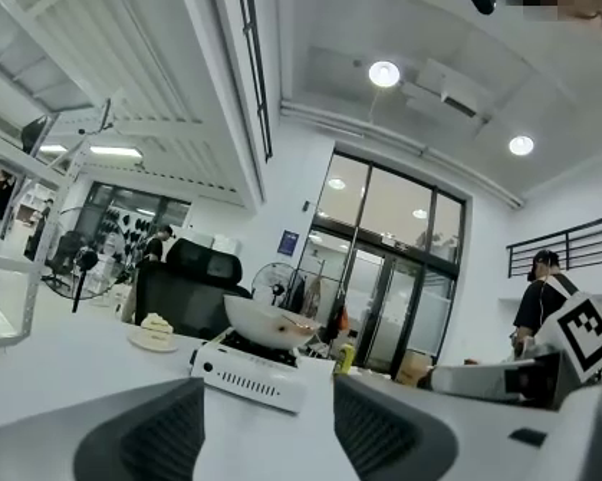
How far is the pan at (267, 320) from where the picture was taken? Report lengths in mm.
About 455 mm
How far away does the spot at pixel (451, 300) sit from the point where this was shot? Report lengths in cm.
About 428.0 cm
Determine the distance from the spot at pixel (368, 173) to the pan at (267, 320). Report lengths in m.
About 4.999 m
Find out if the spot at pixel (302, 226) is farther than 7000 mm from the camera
Nope
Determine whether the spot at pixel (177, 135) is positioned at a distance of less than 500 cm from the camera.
Yep
